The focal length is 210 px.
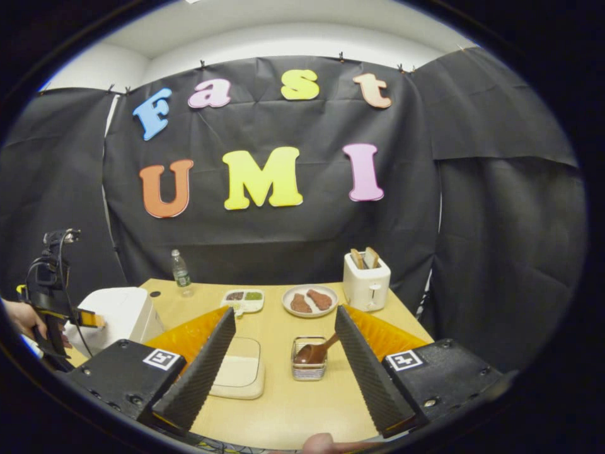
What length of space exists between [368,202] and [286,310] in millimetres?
642

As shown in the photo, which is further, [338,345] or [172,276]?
[172,276]

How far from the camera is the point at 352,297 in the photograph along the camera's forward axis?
0.604m

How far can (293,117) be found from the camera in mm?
857

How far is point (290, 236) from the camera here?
0.895m

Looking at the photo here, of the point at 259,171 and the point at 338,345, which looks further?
the point at 259,171

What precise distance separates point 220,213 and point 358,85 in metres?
1.105

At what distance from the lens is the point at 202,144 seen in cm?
81.3

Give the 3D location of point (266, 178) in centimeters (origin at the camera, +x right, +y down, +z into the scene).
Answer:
(-16.0, -25.0, 88.0)

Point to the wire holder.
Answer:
(309, 367)

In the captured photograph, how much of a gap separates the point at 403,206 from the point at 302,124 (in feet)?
2.193

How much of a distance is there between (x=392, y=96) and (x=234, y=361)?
1519 mm

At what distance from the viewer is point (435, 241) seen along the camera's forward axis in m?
0.965

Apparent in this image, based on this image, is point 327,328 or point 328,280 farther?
point 328,280

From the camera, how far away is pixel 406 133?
2.944 feet

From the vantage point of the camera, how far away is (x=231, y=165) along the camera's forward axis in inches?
33.68

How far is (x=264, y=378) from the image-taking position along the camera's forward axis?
1.057 ft

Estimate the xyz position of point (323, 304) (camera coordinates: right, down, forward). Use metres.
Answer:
(0.076, 0.297, 0.645)
